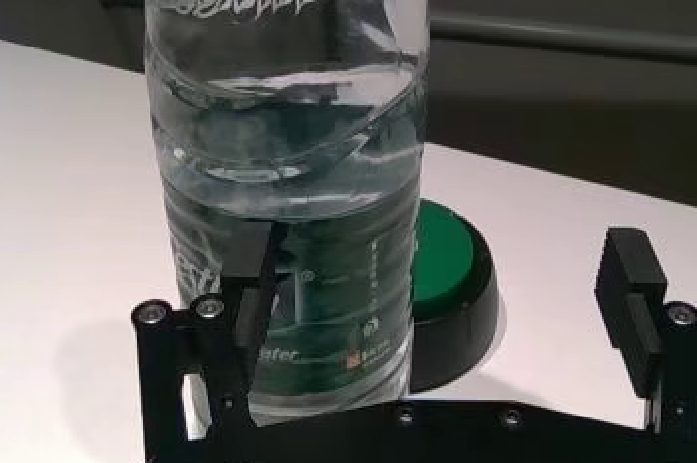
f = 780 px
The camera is 0.213 m above the table.
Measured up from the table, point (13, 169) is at 0.000 m.
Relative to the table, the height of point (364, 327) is 0.087 m.
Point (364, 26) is 0.157 m above the table.
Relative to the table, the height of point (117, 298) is 0.000 m.
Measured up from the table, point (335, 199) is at 0.124 m.
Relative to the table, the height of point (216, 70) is 0.151 m.
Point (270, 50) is 0.156 m above the table.
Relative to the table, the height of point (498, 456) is 0.122 m.
